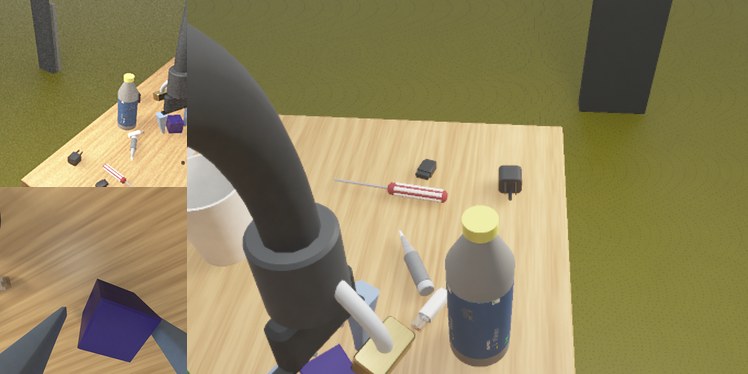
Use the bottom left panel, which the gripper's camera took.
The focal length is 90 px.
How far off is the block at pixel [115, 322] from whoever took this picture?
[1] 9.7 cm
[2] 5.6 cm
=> 2
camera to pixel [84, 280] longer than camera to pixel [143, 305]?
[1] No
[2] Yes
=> 2
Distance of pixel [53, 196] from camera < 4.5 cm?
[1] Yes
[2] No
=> 2
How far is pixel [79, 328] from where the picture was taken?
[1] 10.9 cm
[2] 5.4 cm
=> 1
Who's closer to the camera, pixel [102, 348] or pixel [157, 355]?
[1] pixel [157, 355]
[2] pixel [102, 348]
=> 2
